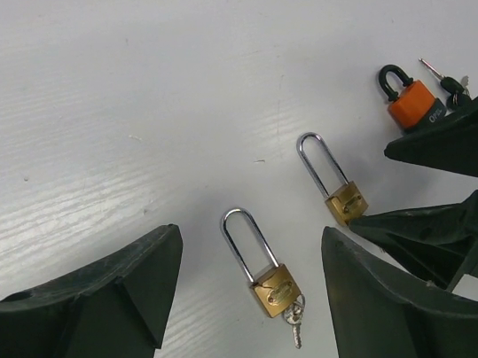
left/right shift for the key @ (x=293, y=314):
Right 1.1 in
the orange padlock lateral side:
Right
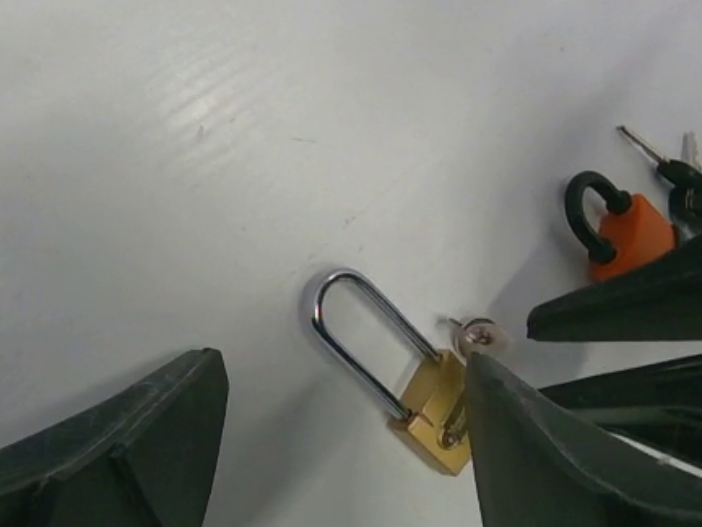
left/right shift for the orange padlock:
Right 4.4 in
